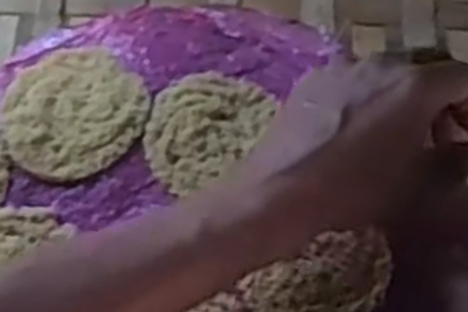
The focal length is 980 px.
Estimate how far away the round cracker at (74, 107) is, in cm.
53.2
